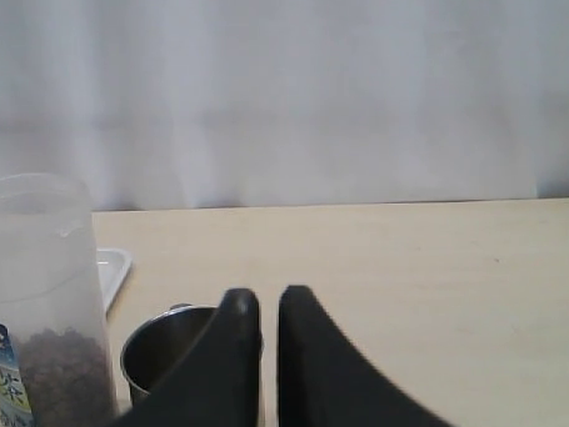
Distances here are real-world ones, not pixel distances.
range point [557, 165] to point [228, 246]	37.6 cm
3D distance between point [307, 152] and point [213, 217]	13.1 cm
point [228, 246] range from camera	64.3 cm
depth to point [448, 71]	65.4 cm
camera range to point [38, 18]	63.1 cm
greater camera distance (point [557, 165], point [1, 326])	point [557, 165]
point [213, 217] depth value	70.7 cm
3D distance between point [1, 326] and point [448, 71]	50.4 cm
